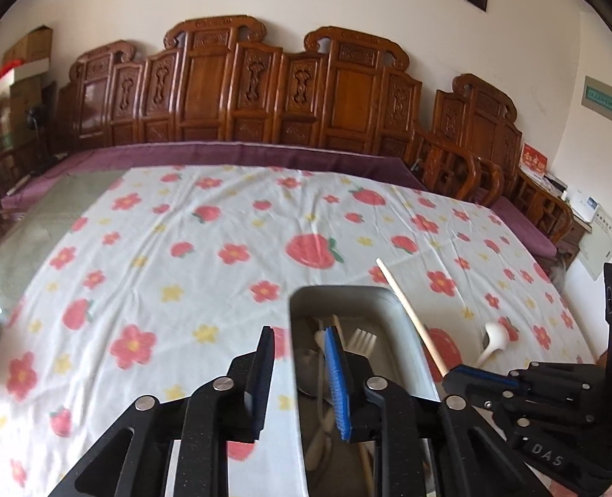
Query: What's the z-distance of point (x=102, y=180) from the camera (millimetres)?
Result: 506 millimetres.
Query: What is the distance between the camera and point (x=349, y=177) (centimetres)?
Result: 63.4 centimetres.
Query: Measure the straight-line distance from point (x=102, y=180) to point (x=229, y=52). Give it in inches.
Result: 34.8 inches.
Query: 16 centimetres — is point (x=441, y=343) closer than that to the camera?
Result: No.
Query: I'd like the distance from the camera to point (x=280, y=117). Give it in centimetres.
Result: 111.1 centimetres.
